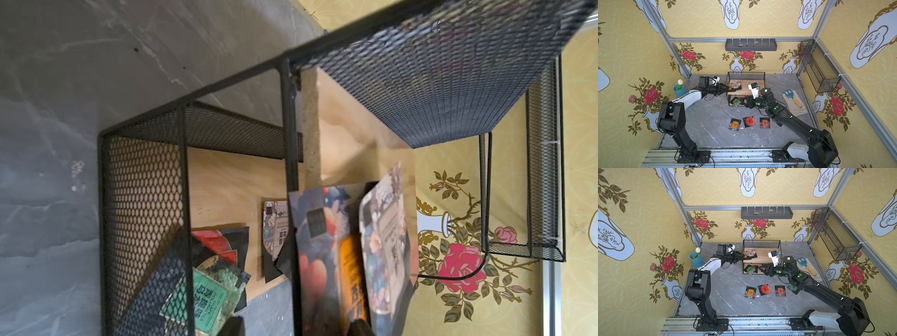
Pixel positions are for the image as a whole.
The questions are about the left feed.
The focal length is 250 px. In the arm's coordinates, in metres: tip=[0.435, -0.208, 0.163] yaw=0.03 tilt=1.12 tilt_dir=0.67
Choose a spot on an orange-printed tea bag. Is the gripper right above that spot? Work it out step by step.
Orange-printed tea bag: pixel (322, 268)
Spot straight below the gripper: (290, 332)
Error right in the picture ≈ -0.001 m
Error up in the picture ≈ 0.023 m
Picture right, in the arm's axes = (cos(yaw), sin(yaw)) = (cos(0.03), sin(0.03)) = (1.000, 0.030)
Picture up, in the arm's axes = (-sin(yaw), cos(yaw)) = (-0.030, 1.000)
Move = error right × picture right + error up × picture up = -0.001 × (1.000, 0.030) + 0.023 × (-0.030, 1.000) = (-0.002, 0.023) m
Target = tip + move = (0.435, -0.208) + (-0.002, 0.023) = (0.433, -0.185) m
Length of the move = √((-0.002)² + 0.023²) = 0.023 m
Lined up (within 0.02 m)? 0.023 ≥ 0.02, so no
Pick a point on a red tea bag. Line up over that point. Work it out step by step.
Red tea bag: pixel (225, 243)
Spot straight below the gripper: (290, 332)
Error right in the picture ≈ 0.094 m (measured in the arm's xy plane; from this camera angle, the point appears left of the landing spot)
Error up in the picture ≈ 0.016 m
Picture right, in the arm's axes = (cos(yaw), sin(yaw)) = (cos(0.03), sin(0.03)) = (1.000, 0.030)
Picture up, in the arm's axes = (-sin(yaw), cos(yaw)) = (-0.030, 1.000)
Move = error right × picture right + error up × picture up = 0.094 × (1.000, 0.030) + 0.016 × (-0.030, 1.000) = (0.094, 0.019) m
Target = tip + move = (0.435, -0.208) + (0.094, 0.019) = (0.529, -0.189) m
Length of the move = √(0.094² + 0.019²) = 0.096 m
Already lined up (within 0.02 m)? 0.096 ≥ 0.02, so no
